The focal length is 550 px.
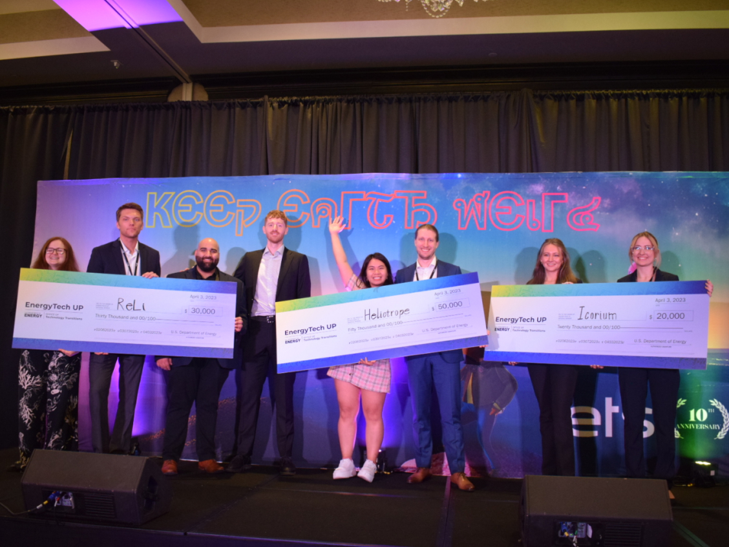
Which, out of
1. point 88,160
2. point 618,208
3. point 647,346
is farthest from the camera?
point 88,160

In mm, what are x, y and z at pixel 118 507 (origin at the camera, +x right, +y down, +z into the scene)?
(-1151, 1097, 2571)

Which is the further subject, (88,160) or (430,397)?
(88,160)

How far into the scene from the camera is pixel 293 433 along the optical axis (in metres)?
3.95

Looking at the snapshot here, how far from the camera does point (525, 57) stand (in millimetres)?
4714

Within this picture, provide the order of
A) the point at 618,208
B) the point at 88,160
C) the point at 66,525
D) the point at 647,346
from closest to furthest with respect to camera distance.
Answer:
1. the point at 66,525
2. the point at 647,346
3. the point at 618,208
4. the point at 88,160

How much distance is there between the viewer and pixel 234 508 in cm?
297

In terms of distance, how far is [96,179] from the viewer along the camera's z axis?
4.67m

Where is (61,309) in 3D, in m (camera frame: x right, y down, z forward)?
(-2.10, 0.25, 3.79)

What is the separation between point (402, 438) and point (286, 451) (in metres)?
0.88

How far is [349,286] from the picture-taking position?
13.3ft

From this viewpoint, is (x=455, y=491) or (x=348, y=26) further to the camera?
(x=348, y=26)

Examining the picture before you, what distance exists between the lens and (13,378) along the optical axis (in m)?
4.93

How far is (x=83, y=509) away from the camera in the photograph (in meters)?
2.62

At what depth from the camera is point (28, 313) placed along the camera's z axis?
12.4 feet

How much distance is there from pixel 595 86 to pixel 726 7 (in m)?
1.03

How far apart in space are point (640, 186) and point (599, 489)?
2.62m

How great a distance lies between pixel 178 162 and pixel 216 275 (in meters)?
1.61

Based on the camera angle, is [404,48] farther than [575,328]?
Yes

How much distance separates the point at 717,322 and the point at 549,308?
147 cm

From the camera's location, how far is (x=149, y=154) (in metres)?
5.17

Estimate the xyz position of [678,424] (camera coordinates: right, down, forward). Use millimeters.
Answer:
(2259, 1087, 4020)

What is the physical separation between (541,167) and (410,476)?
266 cm
